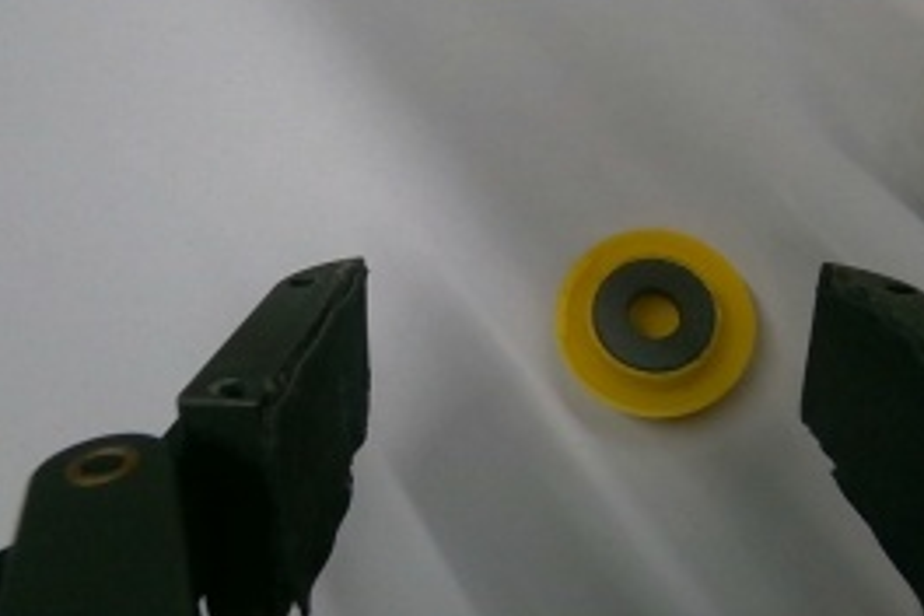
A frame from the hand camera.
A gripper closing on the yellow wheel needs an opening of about 0.029 m.
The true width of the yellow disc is 0.029 m.
